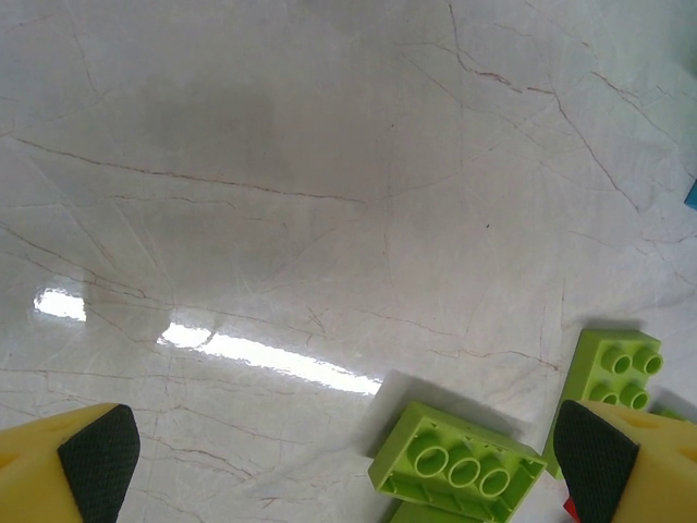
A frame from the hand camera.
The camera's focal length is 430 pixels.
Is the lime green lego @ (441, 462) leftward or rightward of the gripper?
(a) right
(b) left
a
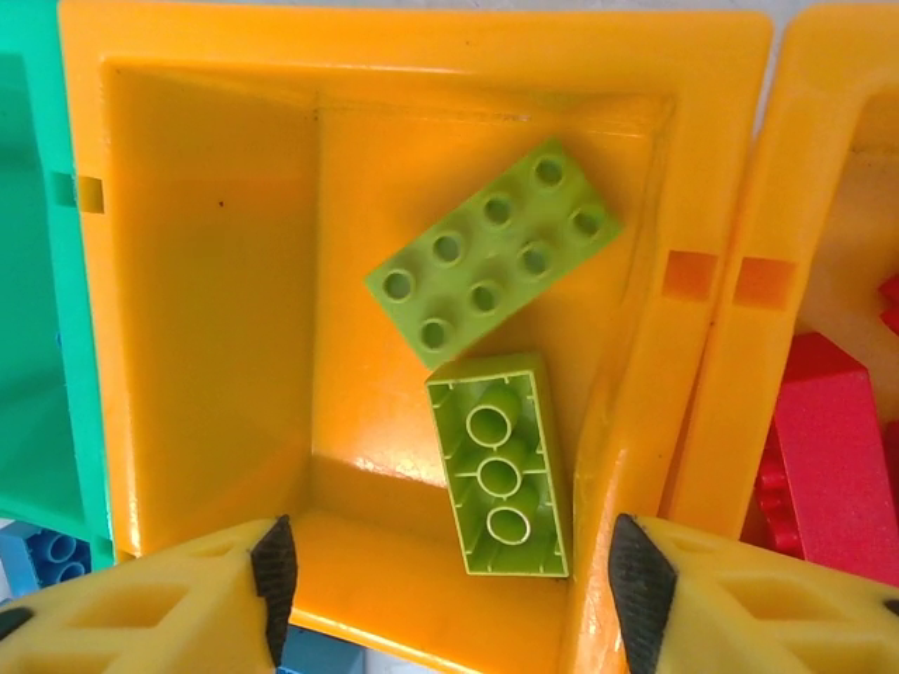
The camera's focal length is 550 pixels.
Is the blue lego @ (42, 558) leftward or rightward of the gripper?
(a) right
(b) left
b
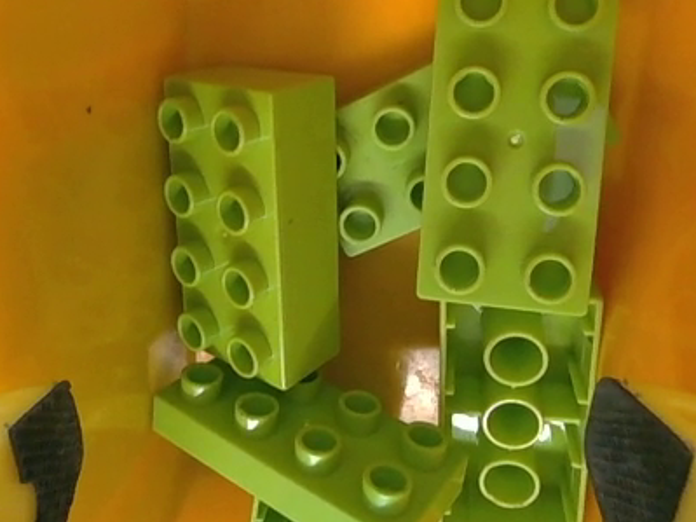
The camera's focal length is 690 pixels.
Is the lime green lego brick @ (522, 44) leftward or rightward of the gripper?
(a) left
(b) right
b
